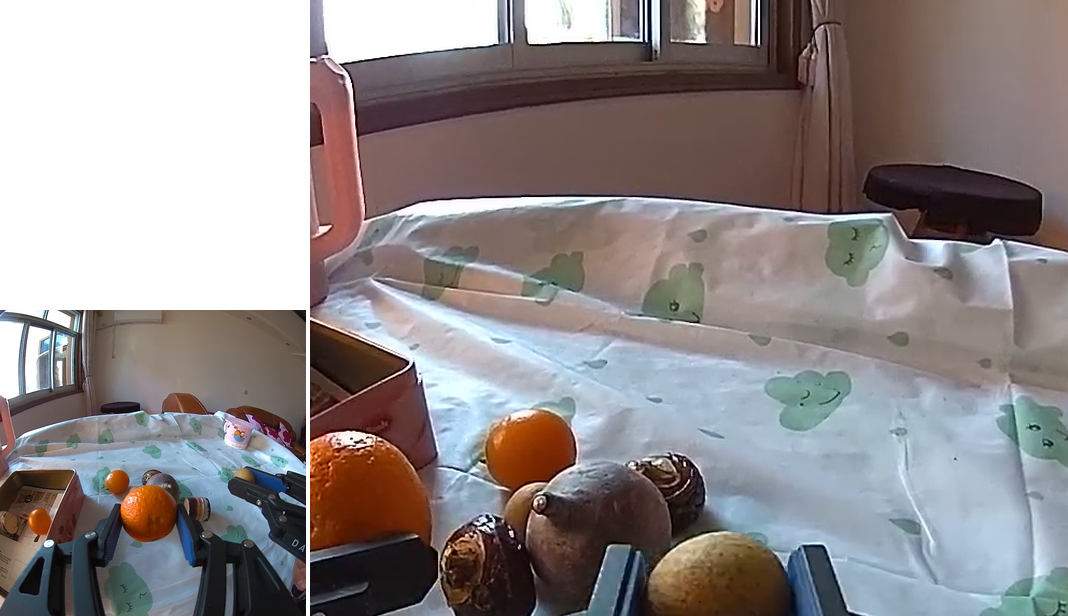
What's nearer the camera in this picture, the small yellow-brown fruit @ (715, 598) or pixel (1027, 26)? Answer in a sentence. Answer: The small yellow-brown fruit @ (715, 598) is closer.
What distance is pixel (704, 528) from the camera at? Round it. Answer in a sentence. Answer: Its depth is about 9 inches.
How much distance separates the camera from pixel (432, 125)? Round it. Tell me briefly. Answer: 52 inches from the camera.
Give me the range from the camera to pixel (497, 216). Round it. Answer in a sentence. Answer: It's roughly 20 inches from the lens.
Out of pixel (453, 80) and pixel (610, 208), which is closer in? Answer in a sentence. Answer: Pixel (610, 208) is the nearer one.
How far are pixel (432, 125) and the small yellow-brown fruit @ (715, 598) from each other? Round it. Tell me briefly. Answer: Around 56 inches.
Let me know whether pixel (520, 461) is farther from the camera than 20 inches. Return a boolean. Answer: False
